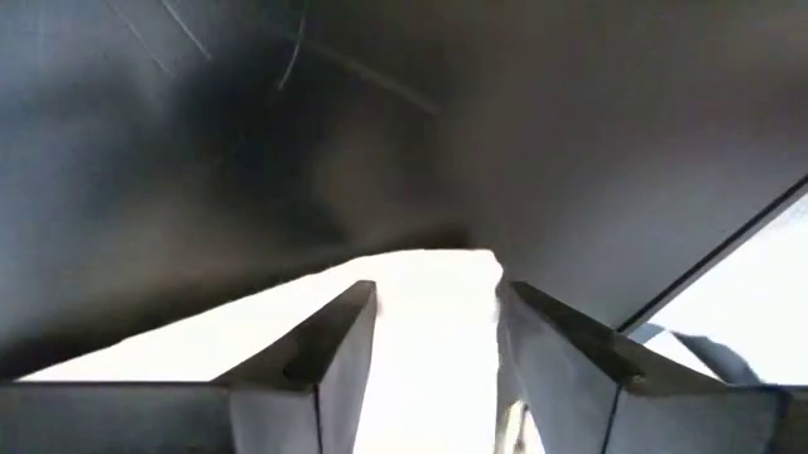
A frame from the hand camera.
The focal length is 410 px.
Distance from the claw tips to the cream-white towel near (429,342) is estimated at 1.1 centimeters.
